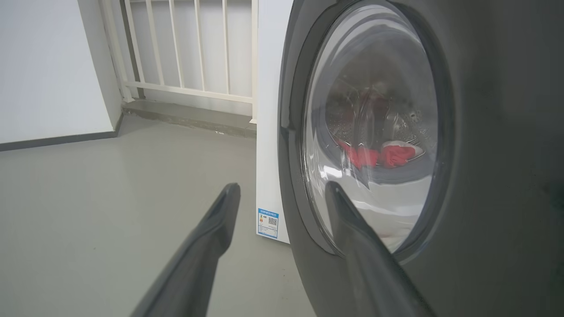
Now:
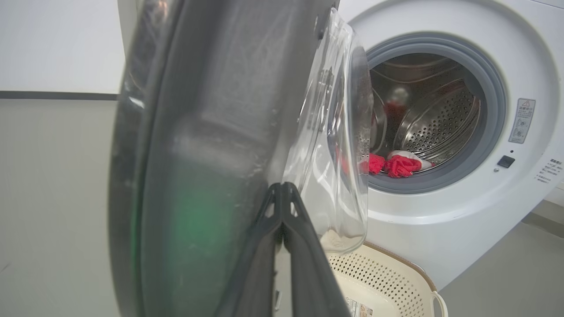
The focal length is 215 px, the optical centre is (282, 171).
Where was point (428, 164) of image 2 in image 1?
[420, 150]
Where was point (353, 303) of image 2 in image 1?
hidden
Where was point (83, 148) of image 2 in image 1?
[67, 189]
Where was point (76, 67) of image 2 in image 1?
[52, 109]
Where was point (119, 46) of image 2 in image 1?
[93, 82]
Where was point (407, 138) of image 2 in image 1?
[395, 129]
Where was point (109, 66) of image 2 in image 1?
[85, 103]
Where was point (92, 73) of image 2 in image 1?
[69, 113]
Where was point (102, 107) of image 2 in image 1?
[83, 145]
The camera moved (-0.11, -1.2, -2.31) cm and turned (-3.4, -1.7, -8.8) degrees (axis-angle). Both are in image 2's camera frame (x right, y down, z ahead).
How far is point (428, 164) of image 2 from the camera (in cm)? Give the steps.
Match in image 1: (420, 150)
Lens distortion: small
Without the rotation = (420, 150) rotated by (3.4, 1.7, 8.8) degrees = (432, 159)
Disparity in y = 159 - 164 = -5 px, too small to triangulate
Depth ≈ 53.5 cm
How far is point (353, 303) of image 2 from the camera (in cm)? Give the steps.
Match in image 1: hidden, so can't triangulate
Depth ≈ 60.5 cm
